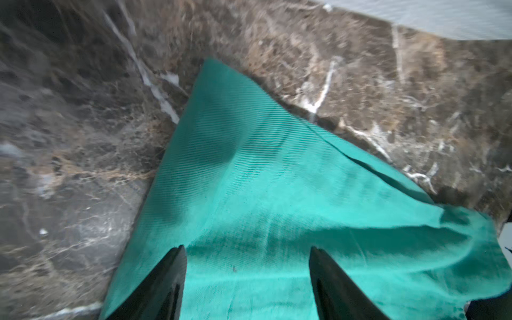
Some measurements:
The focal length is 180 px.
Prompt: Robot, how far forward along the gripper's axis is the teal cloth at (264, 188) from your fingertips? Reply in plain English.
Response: 2.3 inches ahead.

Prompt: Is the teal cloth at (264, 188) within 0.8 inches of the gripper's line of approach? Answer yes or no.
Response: yes

